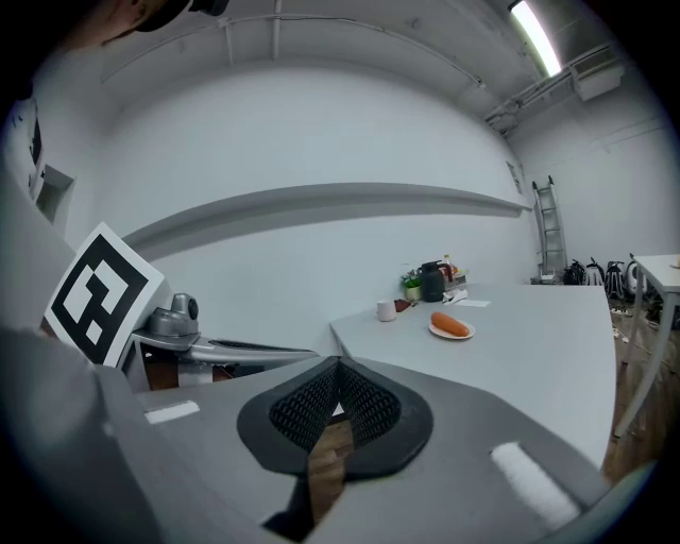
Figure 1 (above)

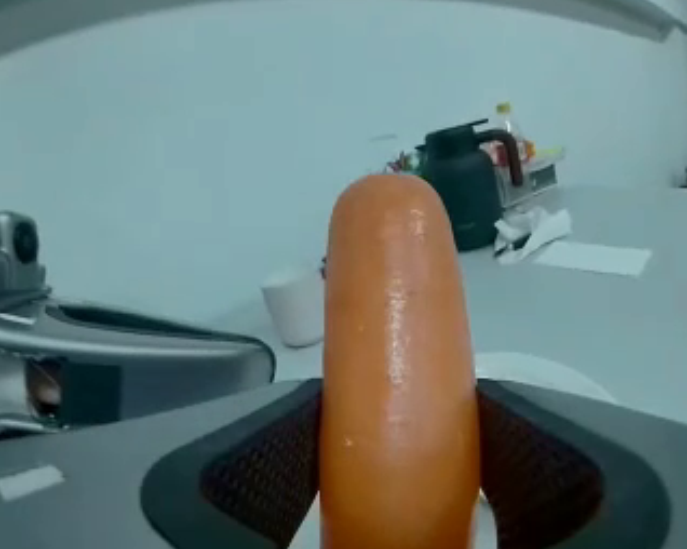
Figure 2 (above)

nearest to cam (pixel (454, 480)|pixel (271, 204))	pixel (454, 480)
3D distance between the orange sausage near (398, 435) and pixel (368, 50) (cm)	74.4
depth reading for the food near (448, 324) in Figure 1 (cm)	44.9
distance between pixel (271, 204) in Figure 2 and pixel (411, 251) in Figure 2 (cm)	56.1
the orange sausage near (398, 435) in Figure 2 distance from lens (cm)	8.8
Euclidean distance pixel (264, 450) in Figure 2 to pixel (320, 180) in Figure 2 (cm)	61.6
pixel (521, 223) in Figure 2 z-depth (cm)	50.1
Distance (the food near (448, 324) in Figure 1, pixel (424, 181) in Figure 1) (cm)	95.4
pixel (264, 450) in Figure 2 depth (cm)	8.0
